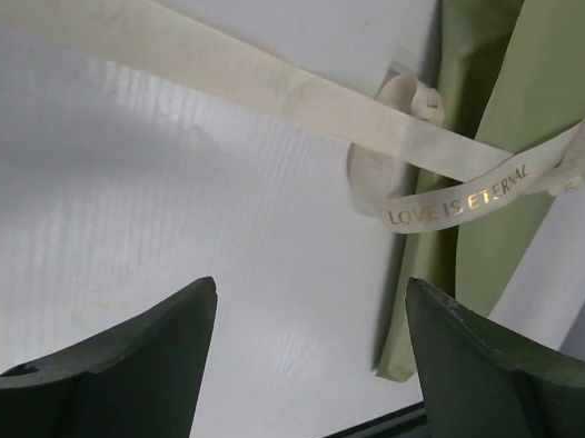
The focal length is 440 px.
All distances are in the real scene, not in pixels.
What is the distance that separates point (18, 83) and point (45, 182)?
0.116 feet

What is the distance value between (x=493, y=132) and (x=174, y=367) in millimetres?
228

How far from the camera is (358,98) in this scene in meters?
0.23

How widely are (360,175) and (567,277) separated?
1.590 feet

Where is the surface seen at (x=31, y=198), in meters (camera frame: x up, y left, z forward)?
(0.007, 0.096, 0.165)

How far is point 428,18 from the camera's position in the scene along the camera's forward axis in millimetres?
246

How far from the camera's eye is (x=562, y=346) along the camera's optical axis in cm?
77.1

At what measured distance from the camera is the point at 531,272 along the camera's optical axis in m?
0.49

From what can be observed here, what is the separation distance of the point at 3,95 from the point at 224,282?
12.7 cm

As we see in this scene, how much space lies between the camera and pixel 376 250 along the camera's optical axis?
300 millimetres

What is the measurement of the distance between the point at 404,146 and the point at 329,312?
0.12 meters

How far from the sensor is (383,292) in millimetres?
326

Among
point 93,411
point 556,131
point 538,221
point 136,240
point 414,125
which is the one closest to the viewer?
point 93,411

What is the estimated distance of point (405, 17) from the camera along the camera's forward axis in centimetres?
23.6

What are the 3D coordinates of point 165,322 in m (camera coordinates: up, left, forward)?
(-0.024, 0.030, 0.102)

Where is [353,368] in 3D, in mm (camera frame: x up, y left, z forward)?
(-120, -49, 344)

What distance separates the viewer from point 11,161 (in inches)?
6.20

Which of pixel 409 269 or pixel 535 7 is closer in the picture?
pixel 535 7

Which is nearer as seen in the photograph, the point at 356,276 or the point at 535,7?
the point at 535,7

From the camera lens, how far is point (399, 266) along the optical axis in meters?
0.33

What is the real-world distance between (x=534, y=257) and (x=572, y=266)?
0.15 metres

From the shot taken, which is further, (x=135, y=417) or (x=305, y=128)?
(x=305, y=128)

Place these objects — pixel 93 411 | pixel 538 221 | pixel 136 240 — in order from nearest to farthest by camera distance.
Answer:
pixel 93 411, pixel 136 240, pixel 538 221
